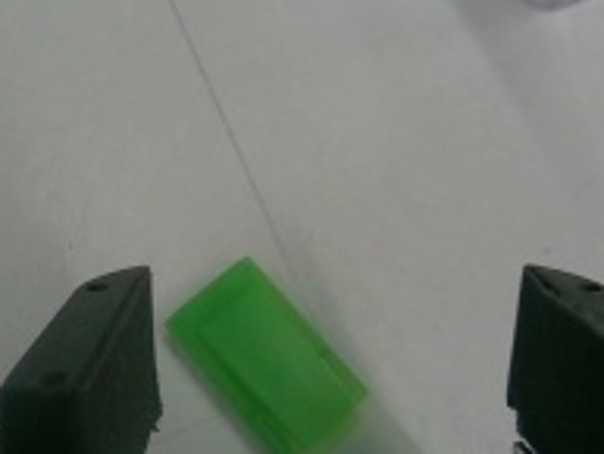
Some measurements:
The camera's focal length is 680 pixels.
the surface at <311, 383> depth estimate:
5.4 inches
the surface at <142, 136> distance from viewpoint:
6.5 inches
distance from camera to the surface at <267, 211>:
6.4 inches
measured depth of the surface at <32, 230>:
6.1 inches
